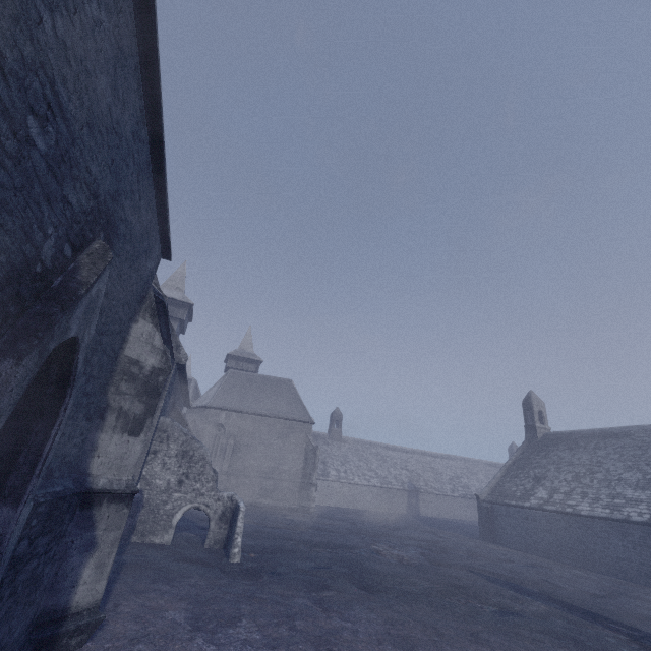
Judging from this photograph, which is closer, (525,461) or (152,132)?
(152,132)

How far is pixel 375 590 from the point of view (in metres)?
10.3

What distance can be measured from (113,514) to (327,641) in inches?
199

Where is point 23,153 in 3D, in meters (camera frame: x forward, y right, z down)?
(2.60, -2.41, -1.38)

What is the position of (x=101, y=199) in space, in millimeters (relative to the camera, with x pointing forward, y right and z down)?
(4109, -2832, -1586)

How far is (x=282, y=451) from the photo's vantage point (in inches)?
1175

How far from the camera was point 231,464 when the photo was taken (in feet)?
94.0

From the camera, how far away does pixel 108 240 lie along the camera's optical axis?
465 centimetres

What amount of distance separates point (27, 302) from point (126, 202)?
2.41 metres

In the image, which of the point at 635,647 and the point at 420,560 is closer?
the point at 635,647

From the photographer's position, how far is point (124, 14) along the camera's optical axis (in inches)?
138

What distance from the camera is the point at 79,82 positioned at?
121 inches

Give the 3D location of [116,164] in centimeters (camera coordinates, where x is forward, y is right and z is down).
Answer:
(427, -274, -211)

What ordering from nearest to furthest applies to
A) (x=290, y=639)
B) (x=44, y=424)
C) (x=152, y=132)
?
1. (x=44, y=424)
2. (x=152, y=132)
3. (x=290, y=639)

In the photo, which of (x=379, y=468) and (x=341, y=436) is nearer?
(x=379, y=468)

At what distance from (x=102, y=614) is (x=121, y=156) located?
771 cm

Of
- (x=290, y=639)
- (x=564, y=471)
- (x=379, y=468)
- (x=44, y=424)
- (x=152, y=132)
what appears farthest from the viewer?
(x=379, y=468)

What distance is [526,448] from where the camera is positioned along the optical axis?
29.7 metres

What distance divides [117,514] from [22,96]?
681cm

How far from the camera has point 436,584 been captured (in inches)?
469

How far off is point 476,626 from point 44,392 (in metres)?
11.2

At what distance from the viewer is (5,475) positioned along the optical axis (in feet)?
12.1

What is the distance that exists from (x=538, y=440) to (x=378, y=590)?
26.1 metres
